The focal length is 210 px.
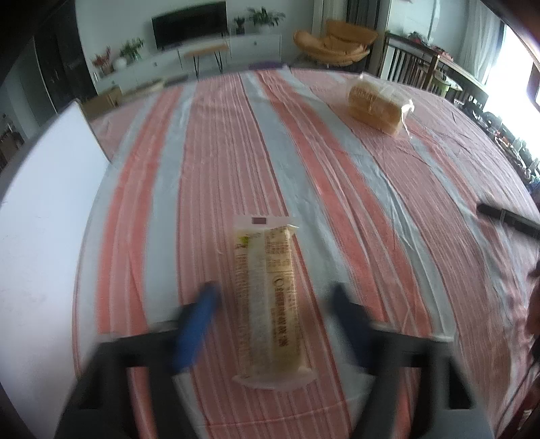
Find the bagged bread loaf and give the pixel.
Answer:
[375, 106]

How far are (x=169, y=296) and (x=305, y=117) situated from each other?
240 mm

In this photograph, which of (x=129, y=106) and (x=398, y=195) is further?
(x=129, y=106)

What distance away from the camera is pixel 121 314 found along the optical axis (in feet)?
0.368

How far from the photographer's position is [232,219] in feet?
0.497

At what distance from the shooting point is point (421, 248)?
138 millimetres

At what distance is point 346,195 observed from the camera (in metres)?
0.164

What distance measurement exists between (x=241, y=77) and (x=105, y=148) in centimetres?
27.4

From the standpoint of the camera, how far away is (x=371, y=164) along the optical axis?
186 mm

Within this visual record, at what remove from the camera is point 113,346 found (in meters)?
0.053

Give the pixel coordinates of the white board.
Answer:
(44, 216)

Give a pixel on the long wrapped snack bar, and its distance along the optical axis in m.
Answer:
(267, 297), 0.108 m

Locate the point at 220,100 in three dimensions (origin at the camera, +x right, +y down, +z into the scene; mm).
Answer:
(-77, -196, 259)

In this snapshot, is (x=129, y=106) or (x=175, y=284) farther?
(x=129, y=106)

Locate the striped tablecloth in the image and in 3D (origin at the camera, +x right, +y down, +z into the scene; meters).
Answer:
(338, 169), at (0.061, -0.059, 0.180)

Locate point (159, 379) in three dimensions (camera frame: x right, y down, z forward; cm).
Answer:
(-3.5, 4.5, 4.5)

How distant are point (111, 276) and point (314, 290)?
153 mm

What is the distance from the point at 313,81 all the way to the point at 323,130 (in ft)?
0.617

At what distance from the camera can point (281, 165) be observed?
18.1 cm

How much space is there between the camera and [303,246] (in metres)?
0.140

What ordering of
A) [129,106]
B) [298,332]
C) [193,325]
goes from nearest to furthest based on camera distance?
[193,325], [298,332], [129,106]
